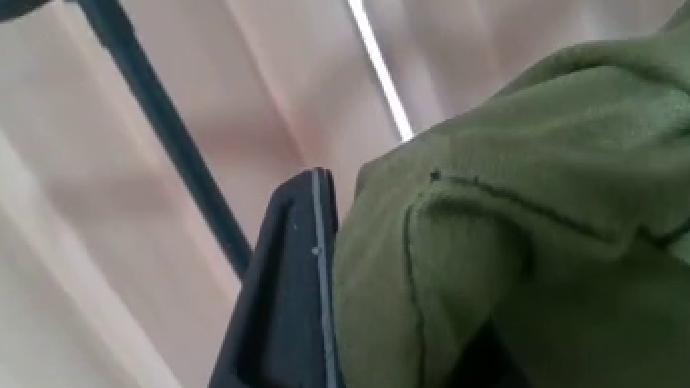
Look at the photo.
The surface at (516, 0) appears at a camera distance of 0.639 m.
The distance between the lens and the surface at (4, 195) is 0.719 m.
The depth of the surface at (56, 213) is 0.721 m.
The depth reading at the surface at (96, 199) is 0.716 m.
